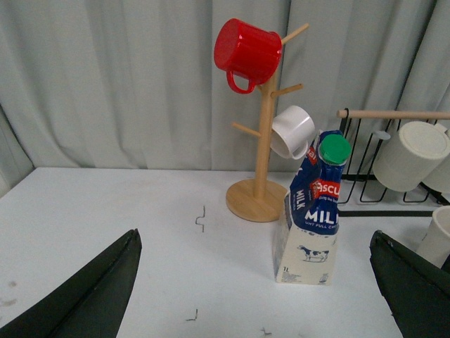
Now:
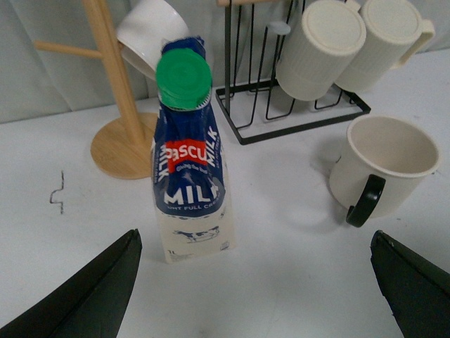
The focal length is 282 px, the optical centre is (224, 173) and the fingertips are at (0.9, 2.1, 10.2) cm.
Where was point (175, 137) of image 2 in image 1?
[323, 179]
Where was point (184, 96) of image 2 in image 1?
[335, 156]
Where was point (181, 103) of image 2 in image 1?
[334, 159]
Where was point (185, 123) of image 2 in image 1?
[330, 172]
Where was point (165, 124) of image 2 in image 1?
[320, 170]
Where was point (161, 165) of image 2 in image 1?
[298, 201]
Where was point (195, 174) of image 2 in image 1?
[328, 203]
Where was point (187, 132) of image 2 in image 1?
[330, 177]
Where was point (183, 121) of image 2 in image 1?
[330, 170]
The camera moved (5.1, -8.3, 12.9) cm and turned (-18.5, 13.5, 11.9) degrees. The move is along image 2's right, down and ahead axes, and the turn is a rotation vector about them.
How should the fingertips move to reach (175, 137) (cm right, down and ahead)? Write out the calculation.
Same point in image 1: (323, 179)
Lens distortion: small
Without the rotation = (323, 179) rotated by (18.5, -13.5, -11.9) degrees = (246, 73)
Shift in x = 246 - 175 = 71 px
Pixels from centre = 246 - 224 = 22 px
Depth = (focal length * move right - pixels from centre * move ahead) / shift = (282 * 5.1 - 22 * 12.9) / 71 = (1438.2 - 283.8) / 71 = 1154.4 / 71 = 16.3 cm
Right of the camera = (x - centre x) * depth / focal length = (175 - 224) * 16.3 / 282 = -2.8 cm
Down from the camera = (y - centre y) * depth / focal length = (137 - 173) * 16.3 / 282 = -2.1 cm
From the fingertips = (right, down, depth) - fingertips = (-2.8, -2.1, 16.3) - (0.9, 2.1, 10.2) = (-3.7, -4.2, 6.1) cm
Would closing now pinch that exact spot? no
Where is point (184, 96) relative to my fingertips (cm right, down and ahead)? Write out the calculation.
Same point in image 1: (335, 156)
Lens distortion: small
Without the rotation = (335, 156) rotated by (18.5, -13.5, -11.9) degrees = (254, 47)
Shift in x = 254 - 184 = 70 px
Pixels from centre = 254 - 224 = 30 px
Depth = (focal length * move right - pixels from centre * move ahead) / shift = (282 * 5.1 - 30 * 12.9) / 70 = (1438.2 - 387) / 70 = 1051.2 / 70 = 15.0 cm
Right of the camera = (x - centre x) * depth / focal length = (184 - 224) * 15.0 / 282 = -2.1 cm
Down from the camera = (y - centre y) * depth / focal length = (96 - 173) * 15.0 / 282 = -4.1 cm
From the fingertips = (right, down, depth) - fingertips = (-2.1, -4.1, 15.0) - (0.9, 2.1, 10.2) = (-3.0, -6.2, 4.8) cm
Would closing now pinch that exact spot? no
